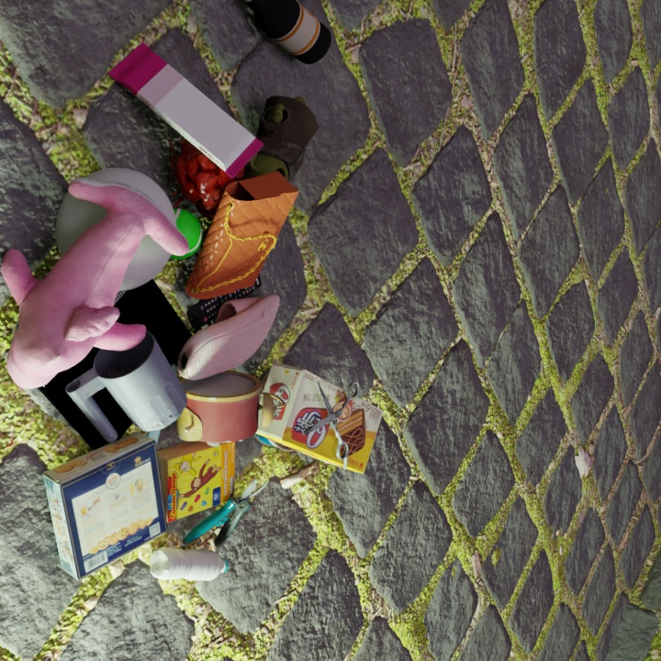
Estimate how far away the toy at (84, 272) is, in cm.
93.5
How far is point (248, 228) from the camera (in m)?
1.079
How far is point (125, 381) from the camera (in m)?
1.004
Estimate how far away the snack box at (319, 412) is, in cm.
128.0
